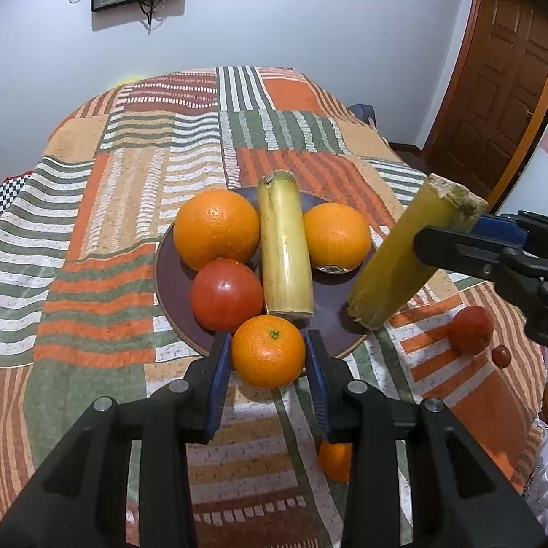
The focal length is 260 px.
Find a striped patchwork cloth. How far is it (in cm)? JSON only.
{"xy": [52, 315], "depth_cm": 16.4}
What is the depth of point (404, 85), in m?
1.30
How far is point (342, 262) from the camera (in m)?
0.20
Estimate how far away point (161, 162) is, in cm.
30.6
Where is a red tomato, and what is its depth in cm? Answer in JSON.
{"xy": [225, 294], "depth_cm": 15.9}
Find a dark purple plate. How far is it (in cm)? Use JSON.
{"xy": [174, 276], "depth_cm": 19.6}
